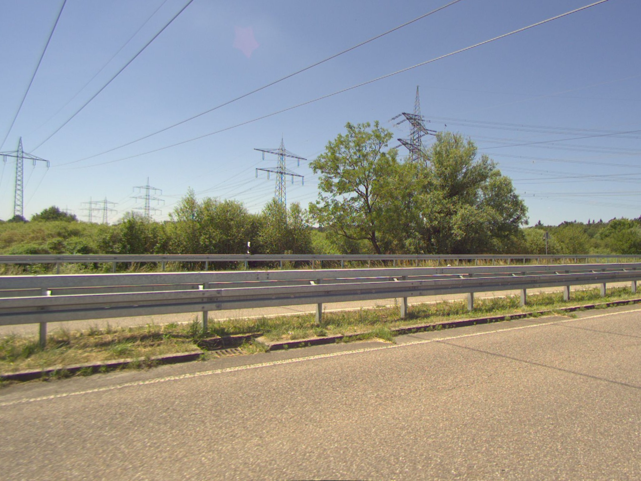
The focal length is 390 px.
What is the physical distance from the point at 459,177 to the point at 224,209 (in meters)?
23.2

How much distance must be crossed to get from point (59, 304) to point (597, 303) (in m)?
11.5

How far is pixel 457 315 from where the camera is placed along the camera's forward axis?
7681 mm

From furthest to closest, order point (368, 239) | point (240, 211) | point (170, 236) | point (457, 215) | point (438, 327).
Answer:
point (368, 239)
point (457, 215)
point (240, 211)
point (170, 236)
point (438, 327)

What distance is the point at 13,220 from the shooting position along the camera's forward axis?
3109cm

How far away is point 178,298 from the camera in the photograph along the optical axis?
5671mm

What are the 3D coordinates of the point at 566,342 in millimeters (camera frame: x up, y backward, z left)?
(-1505, -5937, -3782)

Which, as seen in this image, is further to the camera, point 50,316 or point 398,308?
point 398,308

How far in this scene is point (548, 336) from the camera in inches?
248

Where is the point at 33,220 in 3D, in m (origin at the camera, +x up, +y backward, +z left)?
(1.61, -33.22, 23.62)

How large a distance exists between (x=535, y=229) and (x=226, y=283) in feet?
167

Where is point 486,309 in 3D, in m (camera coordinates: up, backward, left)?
(-1.46, -8.60, -3.68)

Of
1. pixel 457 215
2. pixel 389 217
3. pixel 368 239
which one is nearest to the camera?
pixel 389 217

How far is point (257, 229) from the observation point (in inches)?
1216

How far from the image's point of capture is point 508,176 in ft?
134

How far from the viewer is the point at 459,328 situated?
22.7 feet

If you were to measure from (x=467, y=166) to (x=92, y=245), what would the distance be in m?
32.4

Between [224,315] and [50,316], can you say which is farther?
[224,315]

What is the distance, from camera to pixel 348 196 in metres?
36.4

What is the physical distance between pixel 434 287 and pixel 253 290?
386cm

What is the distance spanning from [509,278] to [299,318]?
17.8 ft

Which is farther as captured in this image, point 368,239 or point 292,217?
point 368,239

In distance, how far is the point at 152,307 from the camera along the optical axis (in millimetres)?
5424
